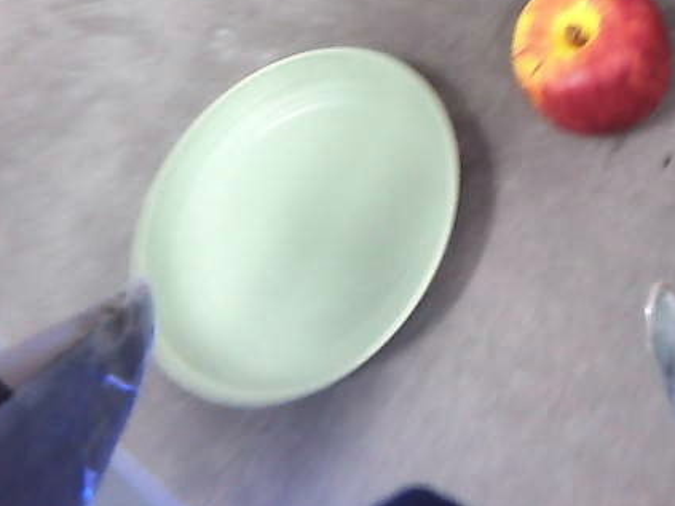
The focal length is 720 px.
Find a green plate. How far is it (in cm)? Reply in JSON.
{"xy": [296, 222], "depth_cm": 41.5}
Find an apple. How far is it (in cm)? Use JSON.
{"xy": [591, 47], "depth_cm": 31.3}
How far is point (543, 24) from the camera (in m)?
0.33
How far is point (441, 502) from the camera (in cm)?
11.3
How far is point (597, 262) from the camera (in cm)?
33.6
